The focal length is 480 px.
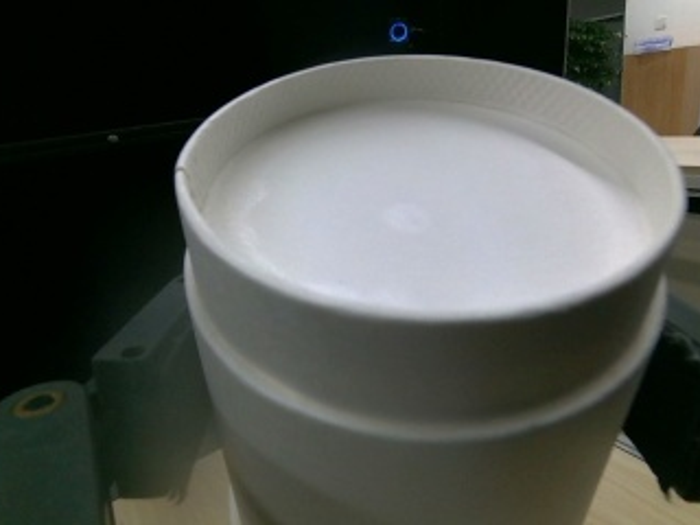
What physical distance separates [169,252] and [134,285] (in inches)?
4.42

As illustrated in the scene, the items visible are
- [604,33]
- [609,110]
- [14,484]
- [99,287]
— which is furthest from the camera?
[604,33]

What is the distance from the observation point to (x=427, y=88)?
0.094 metres

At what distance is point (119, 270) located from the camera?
1.124 meters

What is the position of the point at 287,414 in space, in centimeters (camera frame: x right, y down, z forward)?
(-0.8, 1.8, 5.8)

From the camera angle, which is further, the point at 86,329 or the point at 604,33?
the point at 604,33

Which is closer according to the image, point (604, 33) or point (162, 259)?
point (162, 259)

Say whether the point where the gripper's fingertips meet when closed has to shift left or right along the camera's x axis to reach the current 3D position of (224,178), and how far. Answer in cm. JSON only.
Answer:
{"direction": "left", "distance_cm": 3.2}

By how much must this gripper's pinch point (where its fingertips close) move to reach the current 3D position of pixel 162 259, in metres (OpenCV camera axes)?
(-0.469, -0.015, 1.059)

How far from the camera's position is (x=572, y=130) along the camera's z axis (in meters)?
0.083

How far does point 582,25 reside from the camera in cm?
312.4

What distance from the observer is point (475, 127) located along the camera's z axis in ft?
0.287

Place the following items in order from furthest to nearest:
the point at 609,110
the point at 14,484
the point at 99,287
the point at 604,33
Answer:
the point at 604,33
the point at 99,287
the point at 609,110
the point at 14,484

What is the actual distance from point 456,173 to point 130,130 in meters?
1.145

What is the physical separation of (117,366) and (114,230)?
45.30 inches

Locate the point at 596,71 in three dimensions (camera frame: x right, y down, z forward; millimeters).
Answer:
(1690, -1317, 3210)

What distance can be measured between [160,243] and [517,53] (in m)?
0.955

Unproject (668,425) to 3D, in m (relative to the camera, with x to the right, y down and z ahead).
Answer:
(0.052, 0.026, 0.076)

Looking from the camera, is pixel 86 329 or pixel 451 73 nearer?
pixel 451 73

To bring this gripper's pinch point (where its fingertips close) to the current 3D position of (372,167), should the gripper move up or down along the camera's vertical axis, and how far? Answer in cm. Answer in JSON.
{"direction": "up", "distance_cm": 2.2}

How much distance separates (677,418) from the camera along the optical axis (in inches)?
2.91

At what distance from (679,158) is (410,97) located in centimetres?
168.7

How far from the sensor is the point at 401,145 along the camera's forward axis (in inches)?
3.32

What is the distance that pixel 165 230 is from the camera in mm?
1156

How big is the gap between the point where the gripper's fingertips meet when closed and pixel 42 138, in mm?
1113

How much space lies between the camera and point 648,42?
320.3 centimetres
